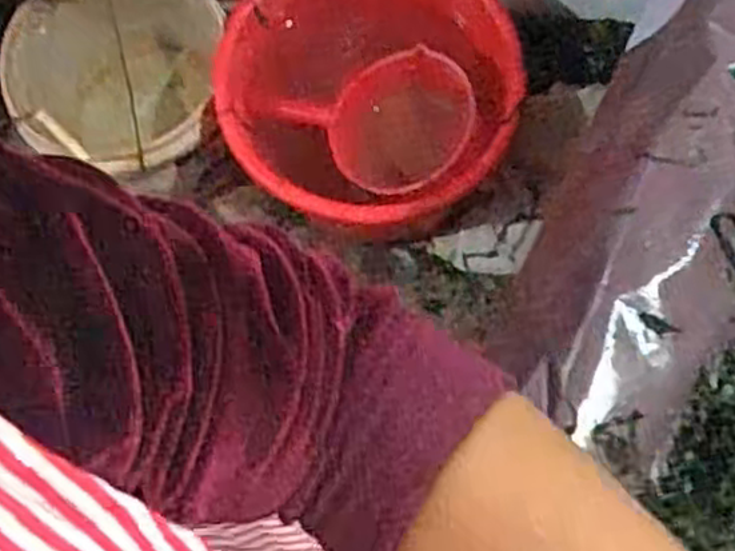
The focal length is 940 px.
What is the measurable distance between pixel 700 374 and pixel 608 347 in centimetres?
6.1

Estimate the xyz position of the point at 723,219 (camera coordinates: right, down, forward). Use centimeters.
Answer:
(22.4, -3.6, 57.9)

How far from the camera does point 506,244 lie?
121.6 cm

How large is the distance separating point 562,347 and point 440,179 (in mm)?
474

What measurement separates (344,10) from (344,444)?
90.7 cm

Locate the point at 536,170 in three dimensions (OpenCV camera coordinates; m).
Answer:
(0.212, -0.133, 1.151)

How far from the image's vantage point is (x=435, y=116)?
1045 millimetres

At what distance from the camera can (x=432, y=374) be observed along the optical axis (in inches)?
11.57

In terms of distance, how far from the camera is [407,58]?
106.9 centimetres

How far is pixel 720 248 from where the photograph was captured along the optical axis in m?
0.582

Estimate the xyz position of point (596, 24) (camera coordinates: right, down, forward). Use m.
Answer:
(0.300, -0.327, 1.184)

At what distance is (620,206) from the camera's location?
0.595 meters

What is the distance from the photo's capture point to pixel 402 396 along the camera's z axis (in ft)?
0.953

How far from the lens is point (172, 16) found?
1204mm

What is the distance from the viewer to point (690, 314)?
57.9 centimetres
